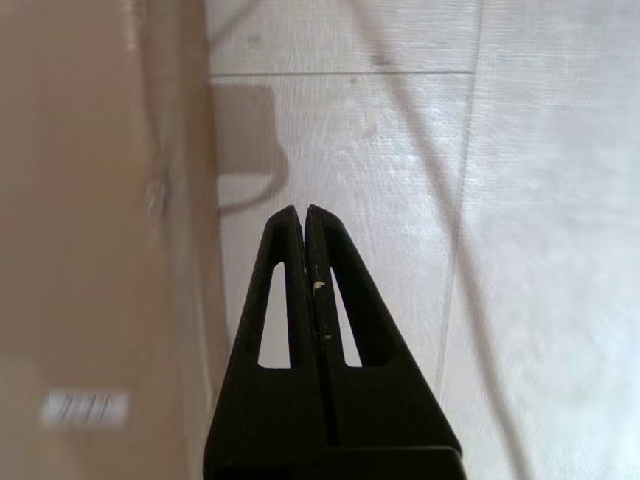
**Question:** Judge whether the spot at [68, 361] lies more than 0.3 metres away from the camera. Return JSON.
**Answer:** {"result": false}

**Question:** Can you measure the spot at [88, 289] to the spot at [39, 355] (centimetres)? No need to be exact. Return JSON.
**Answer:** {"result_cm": 4}

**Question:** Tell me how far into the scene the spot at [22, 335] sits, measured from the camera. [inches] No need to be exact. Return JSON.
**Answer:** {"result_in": 8}

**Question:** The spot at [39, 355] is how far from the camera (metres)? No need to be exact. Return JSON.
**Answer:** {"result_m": 0.21}

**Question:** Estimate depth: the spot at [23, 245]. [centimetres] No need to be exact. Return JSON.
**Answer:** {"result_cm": 20}

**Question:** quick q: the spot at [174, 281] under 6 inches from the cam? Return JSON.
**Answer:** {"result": false}

